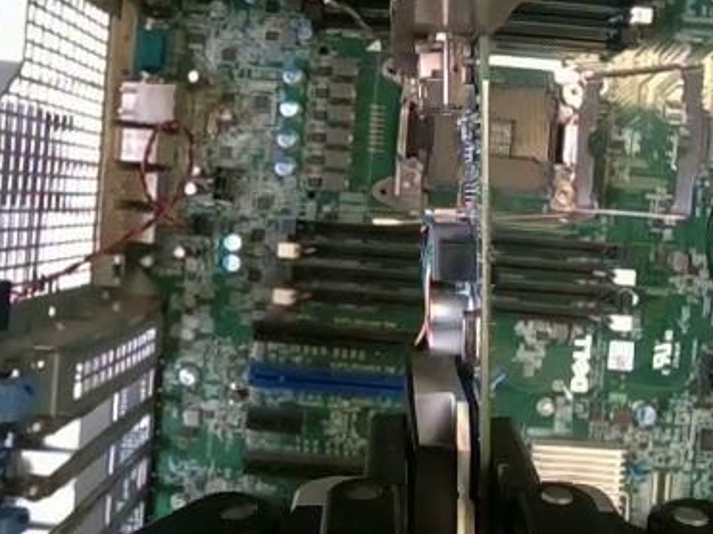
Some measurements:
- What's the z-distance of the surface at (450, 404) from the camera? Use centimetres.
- 13.8 cm.
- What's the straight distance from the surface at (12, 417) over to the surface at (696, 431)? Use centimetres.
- 27.8 cm.
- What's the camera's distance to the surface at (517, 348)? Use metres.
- 0.341 m.
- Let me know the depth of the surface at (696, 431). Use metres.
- 0.338 m.
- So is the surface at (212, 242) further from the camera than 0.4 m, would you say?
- No.
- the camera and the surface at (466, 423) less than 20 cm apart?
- Yes.
